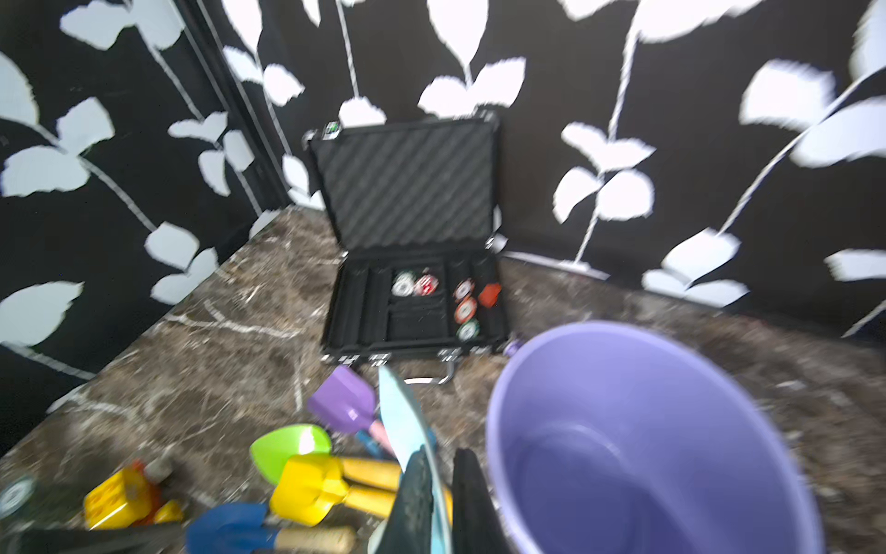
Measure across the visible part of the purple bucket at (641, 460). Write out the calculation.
True size: about 21.5 cm
Opposite edges: (487, 438), (779, 438)
Size in pixels = 779 - 487 = 292 px
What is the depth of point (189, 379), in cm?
49.8
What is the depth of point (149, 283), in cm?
59.8
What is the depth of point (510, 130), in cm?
48.4
